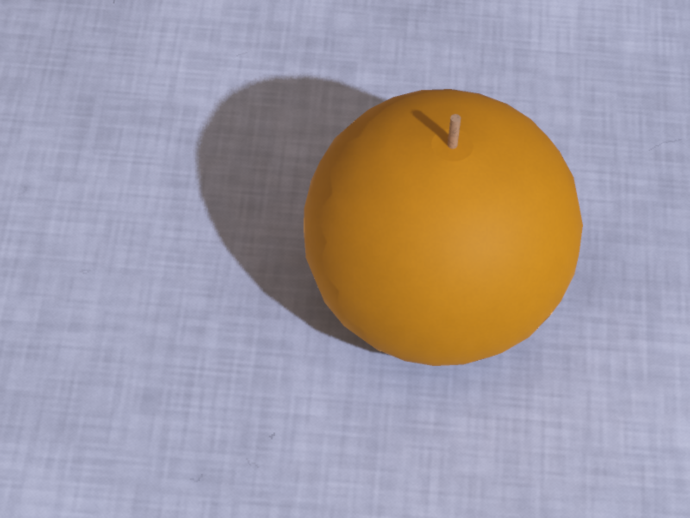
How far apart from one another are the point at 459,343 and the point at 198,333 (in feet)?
0.258

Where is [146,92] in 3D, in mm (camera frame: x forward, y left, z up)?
(567, 59, 50)

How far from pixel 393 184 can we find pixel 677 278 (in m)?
0.107

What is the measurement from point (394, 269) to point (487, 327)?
0.094 feet

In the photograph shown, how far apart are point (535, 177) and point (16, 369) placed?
0.485ft

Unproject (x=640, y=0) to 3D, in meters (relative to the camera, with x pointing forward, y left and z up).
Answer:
(0.597, -0.093, 0.081)

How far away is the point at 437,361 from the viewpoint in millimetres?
486

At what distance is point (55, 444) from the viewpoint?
49.4cm

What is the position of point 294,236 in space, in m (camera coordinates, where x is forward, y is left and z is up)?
(0.537, 0.014, 0.006)

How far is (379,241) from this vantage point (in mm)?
467

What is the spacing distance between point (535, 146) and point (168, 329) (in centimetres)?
11.3

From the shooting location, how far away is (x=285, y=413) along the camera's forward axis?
0.502 metres

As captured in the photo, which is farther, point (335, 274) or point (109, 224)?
point (109, 224)

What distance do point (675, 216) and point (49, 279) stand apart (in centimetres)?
17.9

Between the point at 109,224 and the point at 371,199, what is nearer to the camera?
the point at 371,199

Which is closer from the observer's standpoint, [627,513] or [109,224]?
[627,513]

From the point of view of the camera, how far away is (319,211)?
48.1 centimetres

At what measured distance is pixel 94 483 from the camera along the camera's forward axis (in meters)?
0.487

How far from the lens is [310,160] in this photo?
553mm

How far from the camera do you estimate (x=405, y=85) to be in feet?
1.876

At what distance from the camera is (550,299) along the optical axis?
0.482m
